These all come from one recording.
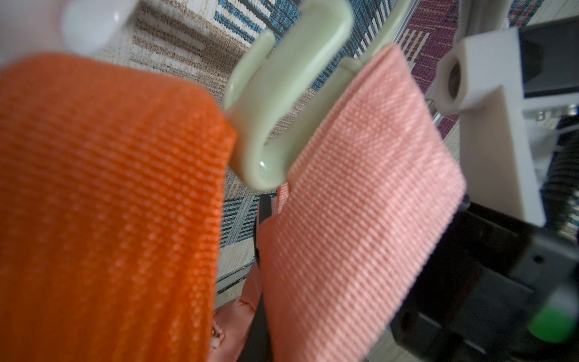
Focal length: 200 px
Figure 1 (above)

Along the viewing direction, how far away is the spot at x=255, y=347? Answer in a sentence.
The spot at x=255, y=347 has a depth from the camera of 2 inches.
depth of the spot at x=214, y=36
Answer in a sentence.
The spot at x=214, y=36 has a depth from the camera of 9 inches.
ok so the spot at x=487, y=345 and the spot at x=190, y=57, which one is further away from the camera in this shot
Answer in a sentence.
Checking the spot at x=487, y=345 against the spot at x=190, y=57, the farther from the camera turns out to be the spot at x=190, y=57.
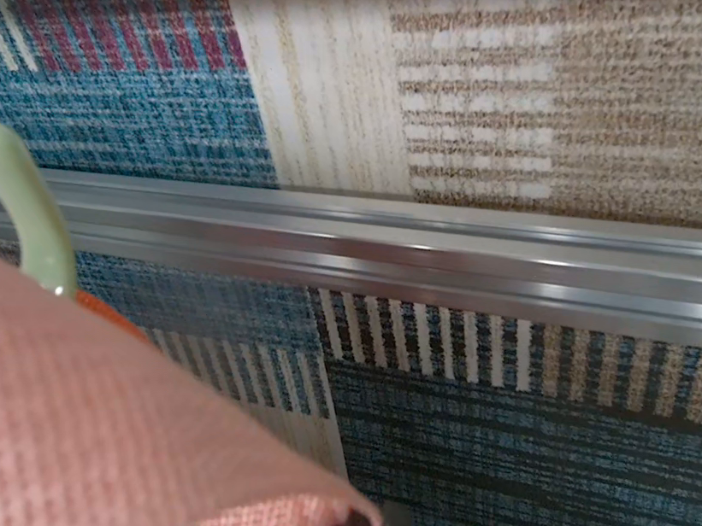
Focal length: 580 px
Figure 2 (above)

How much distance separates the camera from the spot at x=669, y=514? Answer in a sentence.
From the lens, the spot at x=669, y=514 is about 14 inches away.
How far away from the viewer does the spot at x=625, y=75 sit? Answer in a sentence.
Relative to the camera, the spot at x=625, y=75 sits at a depth of 8 inches.
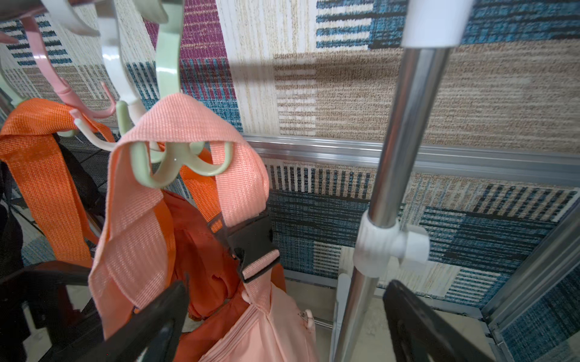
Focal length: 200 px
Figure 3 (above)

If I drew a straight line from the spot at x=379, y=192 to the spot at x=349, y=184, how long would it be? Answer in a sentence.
The distance separating the spot at x=379, y=192 and the spot at x=349, y=184 is roughly 11 inches.
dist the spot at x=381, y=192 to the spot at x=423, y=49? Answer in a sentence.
The spot at x=423, y=49 lies at a distance from the spot at x=381, y=192 of about 3 inches.
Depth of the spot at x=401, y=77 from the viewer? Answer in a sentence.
Along the camera's viewing axis, the spot at x=401, y=77 is 4 inches out.
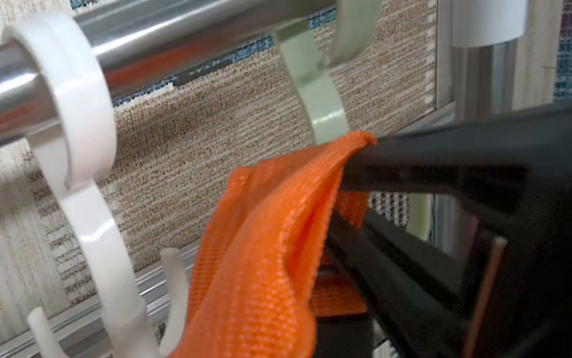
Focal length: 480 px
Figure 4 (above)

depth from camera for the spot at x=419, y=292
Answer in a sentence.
Along the camera's viewing axis, the spot at x=419, y=292 is 6 inches out.
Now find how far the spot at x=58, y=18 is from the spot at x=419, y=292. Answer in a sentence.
The 3D distance between the spot at x=419, y=292 and the spot at x=58, y=18 comes to 5 inches.
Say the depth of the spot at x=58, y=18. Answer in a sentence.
From where the picture was taken, the spot at x=58, y=18 is about 4 inches away.
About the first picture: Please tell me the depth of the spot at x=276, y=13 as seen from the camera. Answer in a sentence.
The estimated depth of the spot at x=276, y=13 from the camera is 10 inches.
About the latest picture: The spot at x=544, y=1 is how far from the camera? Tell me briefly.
The spot at x=544, y=1 sits 23 inches from the camera.
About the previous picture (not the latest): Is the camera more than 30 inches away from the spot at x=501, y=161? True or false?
False
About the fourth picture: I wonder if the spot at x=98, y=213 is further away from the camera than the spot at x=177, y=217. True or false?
False
